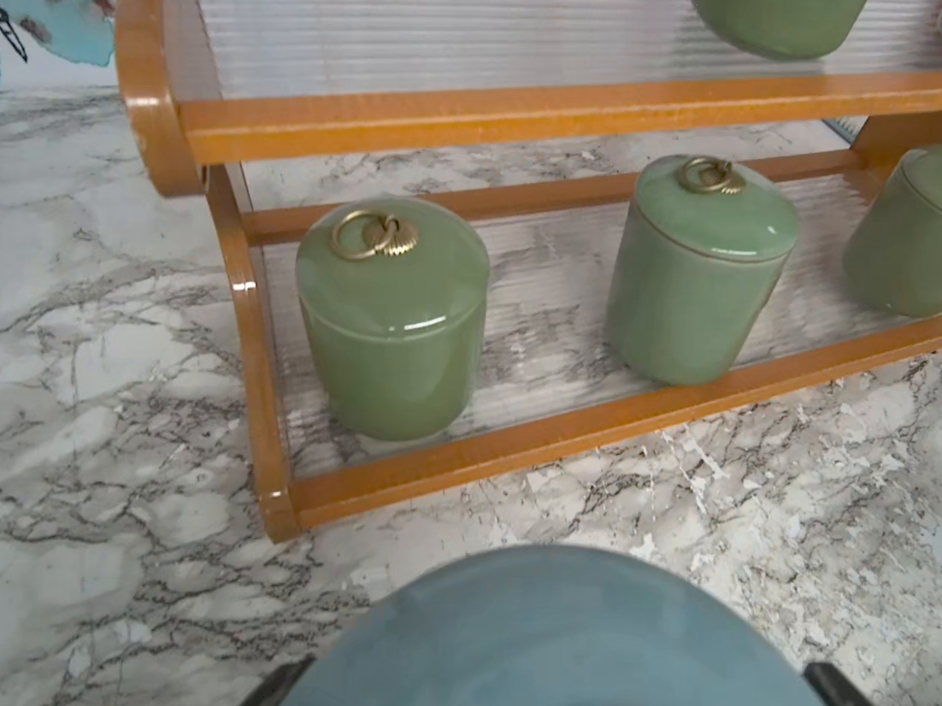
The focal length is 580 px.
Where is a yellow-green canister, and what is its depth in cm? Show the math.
Position in the image: (390, 260)
Opposite edges: (389, 197), (400, 439)
Span in pixels = √((400 - 389)² + (439 - 197)²) = 242 px
True span ≈ 9.6 cm
Depth = focal length × true span / span in pixels = 580 × 9.6 / 242 = 23.0 cm
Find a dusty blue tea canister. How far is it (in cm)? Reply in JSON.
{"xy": [549, 680], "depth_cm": 6.4}
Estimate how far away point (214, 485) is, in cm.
25.8
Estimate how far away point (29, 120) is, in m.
0.373
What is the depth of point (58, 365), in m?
0.279
